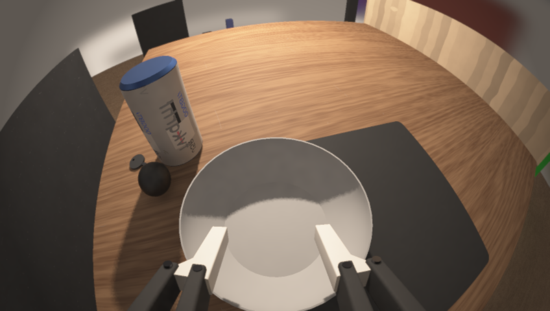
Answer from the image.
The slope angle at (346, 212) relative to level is 44 deg.
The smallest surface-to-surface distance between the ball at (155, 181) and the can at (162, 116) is 1.1 cm.
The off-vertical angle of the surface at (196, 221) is 39 deg.
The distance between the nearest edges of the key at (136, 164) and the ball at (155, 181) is 2.1 cm.
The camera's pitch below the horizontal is 50 deg.
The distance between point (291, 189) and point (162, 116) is 15.1 cm.
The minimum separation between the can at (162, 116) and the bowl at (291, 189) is 5.3 cm.
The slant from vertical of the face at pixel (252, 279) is 58 deg.
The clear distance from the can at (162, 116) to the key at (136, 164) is 1.3 cm.
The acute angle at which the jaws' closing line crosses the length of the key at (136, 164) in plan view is 1 deg.
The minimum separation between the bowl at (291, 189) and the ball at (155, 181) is 4.6 cm.
